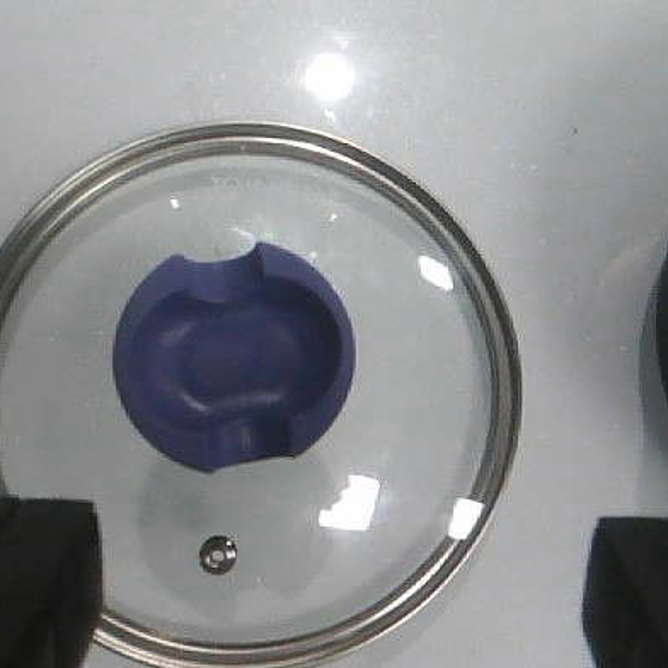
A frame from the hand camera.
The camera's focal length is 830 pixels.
Q1. What's the range from the camera to the blue knob at (232, 350)? Reply in plain English.
A1. The range from the camera to the blue knob at (232, 350) is 22.2 centimeters.

Q2. In the real world, how wide is the blue knob at (232, 350)? Reply in plain English.
A2. In reality, the blue knob at (232, 350) is 6.2 centimeters wide.

Q3. the depth at the lid at (307, 288)? Reply in plain English.
A3. The lid at (307, 288) sits 21.9 centimeters from the camera.

